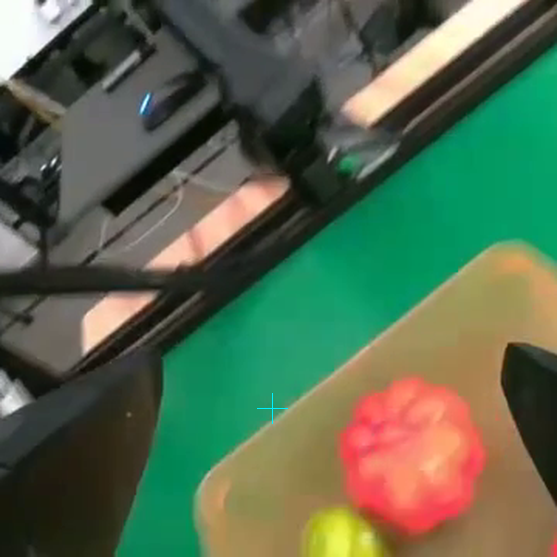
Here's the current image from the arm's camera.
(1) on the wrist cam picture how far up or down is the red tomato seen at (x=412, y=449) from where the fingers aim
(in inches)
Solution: You need 4.9 in down.
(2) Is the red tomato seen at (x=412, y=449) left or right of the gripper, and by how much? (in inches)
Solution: My estimate is 2.0 in right.
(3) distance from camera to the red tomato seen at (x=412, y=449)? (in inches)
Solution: Somewhere near 10.6 in.
